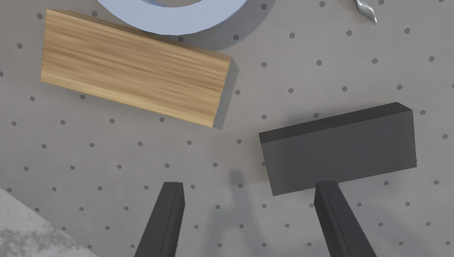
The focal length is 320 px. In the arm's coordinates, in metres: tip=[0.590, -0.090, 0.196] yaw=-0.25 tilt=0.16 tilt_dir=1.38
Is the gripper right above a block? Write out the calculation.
Block: at (340, 148)
Going straight down, the gripper lands at: (243, 109)
Gap right in the picture ≈ 0.065 m
Gap up in the picture ≈ -0.022 m
Picture right, in the arm's axes = (cos(yaw), sin(yaw)) = (cos(-0.25), sin(-0.25)) = (0.969, -0.247)
Picture up, in the arm's axes = (-sin(yaw), cos(yaw)) = (0.247, 0.969)
Move = gap right × picture right + gap up × picture up = 0.065 × (0.969, -0.247) + (-0.022) × (0.247, 0.969) = (0.058, -0.037) m
Target = tip + move = (0.590, -0.090) + (0.058, -0.037) = (0.648, -0.127) m
Length of the move = √(0.058² + (-0.037)²) = 0.069 m
Lined up (within 0.02 m)? 0.069 ≥ 0.02, so no
